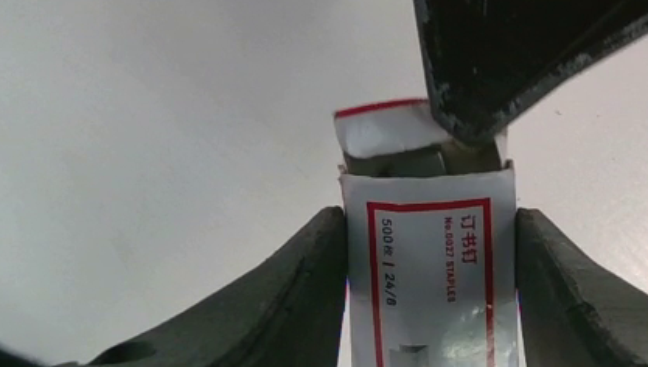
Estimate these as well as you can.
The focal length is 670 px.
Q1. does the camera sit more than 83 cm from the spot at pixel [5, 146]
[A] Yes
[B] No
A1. B

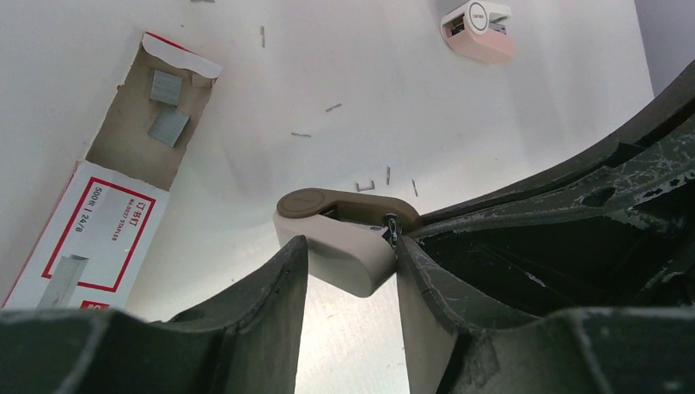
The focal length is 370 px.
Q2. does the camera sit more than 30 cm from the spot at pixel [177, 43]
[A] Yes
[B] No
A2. B

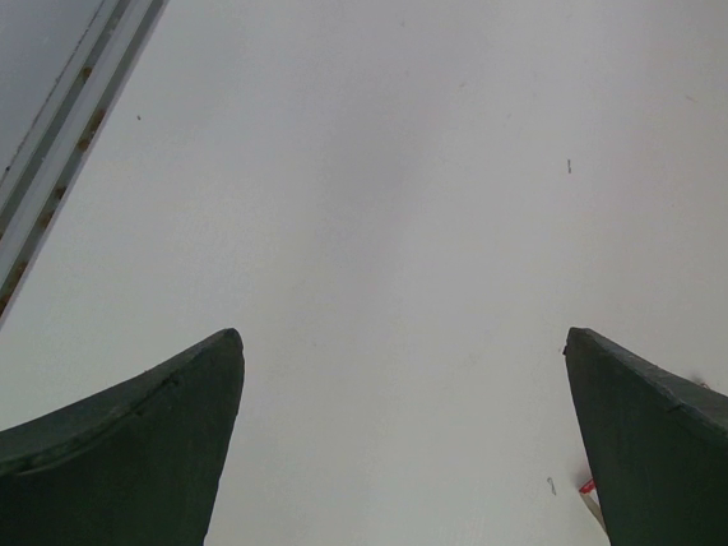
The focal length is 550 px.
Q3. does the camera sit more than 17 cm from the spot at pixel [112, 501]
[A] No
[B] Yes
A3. A

